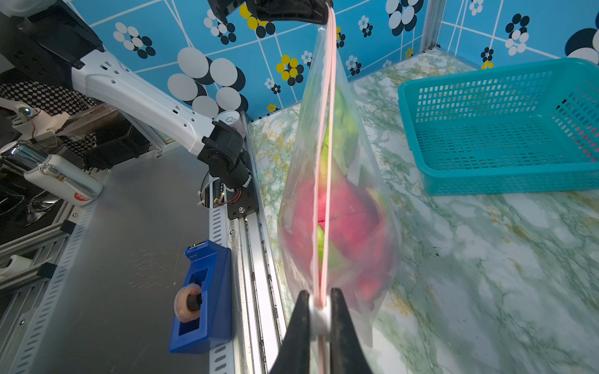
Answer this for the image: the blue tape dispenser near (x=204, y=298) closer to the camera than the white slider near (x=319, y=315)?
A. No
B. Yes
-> A
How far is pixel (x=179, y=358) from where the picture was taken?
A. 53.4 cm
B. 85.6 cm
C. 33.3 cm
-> C
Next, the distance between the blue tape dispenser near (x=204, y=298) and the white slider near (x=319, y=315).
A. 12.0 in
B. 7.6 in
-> A
